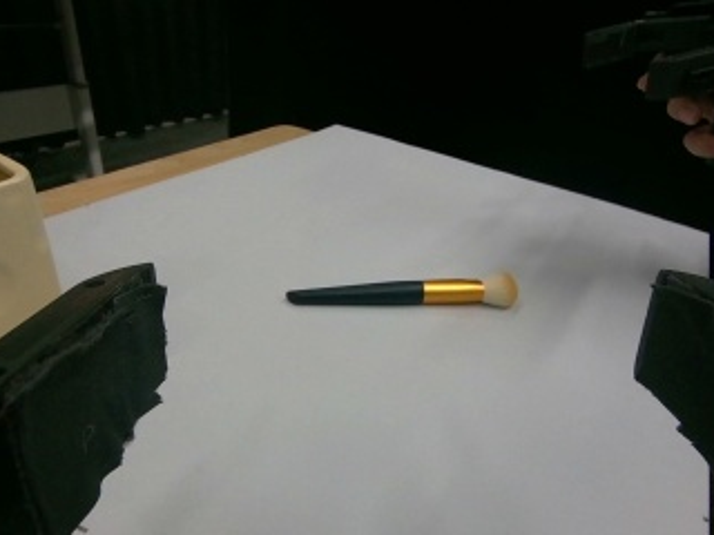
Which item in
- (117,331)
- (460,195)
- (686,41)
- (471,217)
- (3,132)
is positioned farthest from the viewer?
(3,132)

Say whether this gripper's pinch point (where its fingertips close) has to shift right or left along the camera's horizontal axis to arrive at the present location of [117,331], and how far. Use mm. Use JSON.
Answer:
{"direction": "left", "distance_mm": 44}

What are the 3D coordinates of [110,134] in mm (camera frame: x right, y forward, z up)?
(-1184, 2309, 638)

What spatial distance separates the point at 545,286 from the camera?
407mm

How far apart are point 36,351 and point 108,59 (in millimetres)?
2525

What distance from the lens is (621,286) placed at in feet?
1.38

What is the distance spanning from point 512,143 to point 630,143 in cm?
22.1

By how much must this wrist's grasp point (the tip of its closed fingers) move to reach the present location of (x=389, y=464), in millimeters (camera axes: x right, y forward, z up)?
(7, 130, -92)

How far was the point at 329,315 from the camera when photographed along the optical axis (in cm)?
34.2

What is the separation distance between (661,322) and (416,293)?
27.2 centimetres

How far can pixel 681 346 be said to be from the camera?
80 mm

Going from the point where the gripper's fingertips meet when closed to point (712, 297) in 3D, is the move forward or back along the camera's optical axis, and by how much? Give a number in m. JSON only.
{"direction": "back", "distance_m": 0.038}

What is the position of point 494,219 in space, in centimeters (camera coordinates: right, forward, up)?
(14.3, 50.7, 5.0)

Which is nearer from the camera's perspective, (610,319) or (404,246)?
(610,319)

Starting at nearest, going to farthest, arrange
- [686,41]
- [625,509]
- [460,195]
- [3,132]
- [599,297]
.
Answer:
[625,509] < [686,41] < [599,297] < [460,195] < [3,132]

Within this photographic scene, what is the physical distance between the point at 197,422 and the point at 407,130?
40.25 inches

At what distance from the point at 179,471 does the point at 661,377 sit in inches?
8.39

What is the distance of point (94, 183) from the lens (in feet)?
1.72

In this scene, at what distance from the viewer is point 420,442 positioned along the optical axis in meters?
0.26

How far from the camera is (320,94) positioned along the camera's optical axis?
1.36 meters

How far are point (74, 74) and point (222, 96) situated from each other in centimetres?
119.6

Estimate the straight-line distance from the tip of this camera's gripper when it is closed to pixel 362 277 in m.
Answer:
0.27

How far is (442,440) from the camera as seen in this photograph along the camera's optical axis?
26.1cm

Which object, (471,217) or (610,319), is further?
(471,217)

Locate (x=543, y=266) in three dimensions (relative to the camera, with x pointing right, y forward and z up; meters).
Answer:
(0.167, 0.436, 0.001)

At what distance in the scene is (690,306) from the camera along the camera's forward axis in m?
0.08
